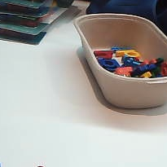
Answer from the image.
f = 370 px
the point at (117,101) depth	16 inches
d_depth(the point at (33,25), the point at (146,153))	9 inches
front-most of the point at (52,29), the point at (89,55)	The point at (89,55)
estimated depth of the point at (41,32)	23 inches
the point at (14,77) z-depth	18 inches
true distance the point at (14,77) to the point at (41,32)	6 inches
dist the point at (117,101) to the point at (146,153)	3 inches
